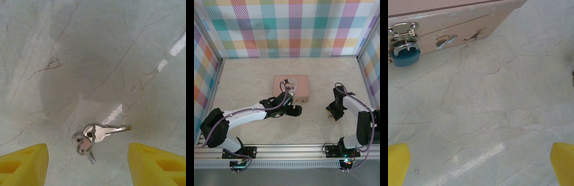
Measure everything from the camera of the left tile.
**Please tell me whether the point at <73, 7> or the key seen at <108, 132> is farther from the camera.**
It would be the key seen at <108, 132>.

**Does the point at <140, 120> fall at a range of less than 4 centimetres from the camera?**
no

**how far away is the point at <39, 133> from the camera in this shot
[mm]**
105 millimetres.

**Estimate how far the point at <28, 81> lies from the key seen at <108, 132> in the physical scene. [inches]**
Just about 2.3 inches.

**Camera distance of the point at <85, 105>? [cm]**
Close to 9.2 centimetres.

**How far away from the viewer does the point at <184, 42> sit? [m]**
0.072 metres from the camera.

